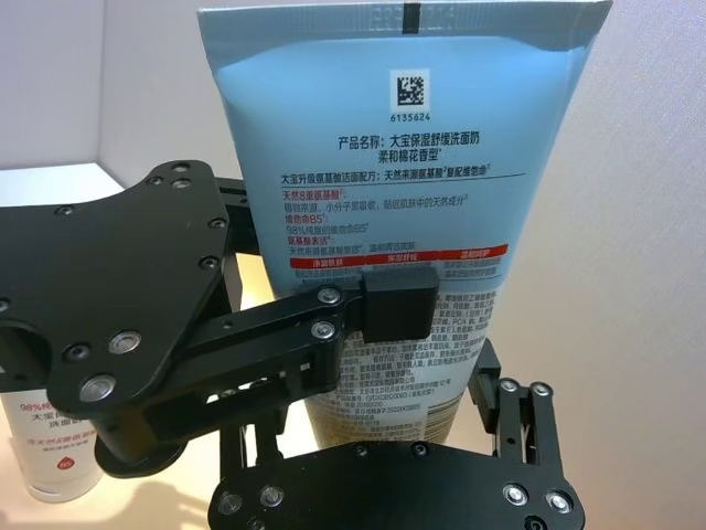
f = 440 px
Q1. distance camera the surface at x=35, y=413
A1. 24.6 centimetres.

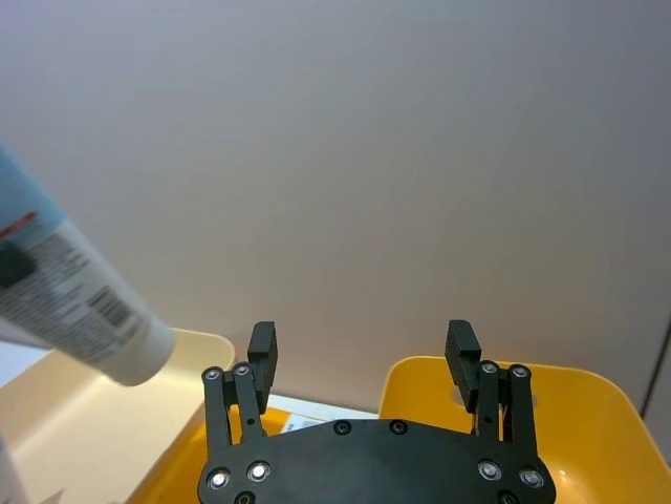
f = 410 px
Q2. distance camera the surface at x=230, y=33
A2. 34.8 centimetres.

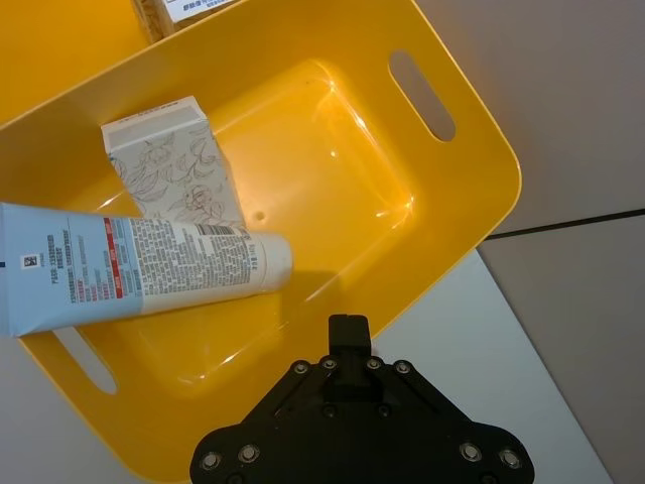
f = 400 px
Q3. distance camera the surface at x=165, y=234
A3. 22.5 centimetres.

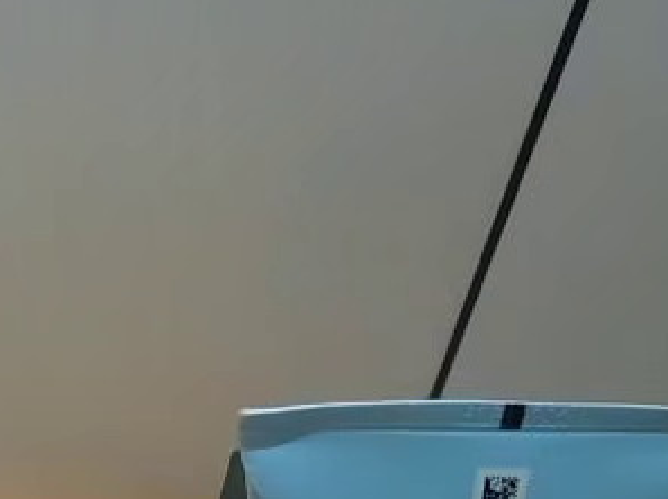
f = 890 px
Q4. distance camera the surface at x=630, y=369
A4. 29.8 centimetres.

